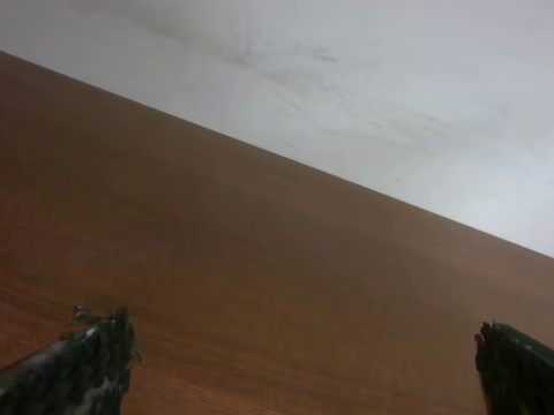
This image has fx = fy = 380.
* **lens-to-surface at x=85, y=363 distance:** 8.4 centimeters.
* **camera-to-surface at x=459, y=91 distance:** 52.8 centimeters.
* **farther from viewpoint the surface at x=384, y=138 vs the surface at x=6, y=142:** The surface at x=384, y=138.
* **further back: the surface at x=189, y=364 or the surface at x=186, y=95:** The surface at x=186, y=95.
* **the surface at x=507, y=283 z-depth:** 50.5 centimeters.
* **distance between the surface at x=459, y=91 and the surface at x=384, y=138:** 12.9 centimeters.
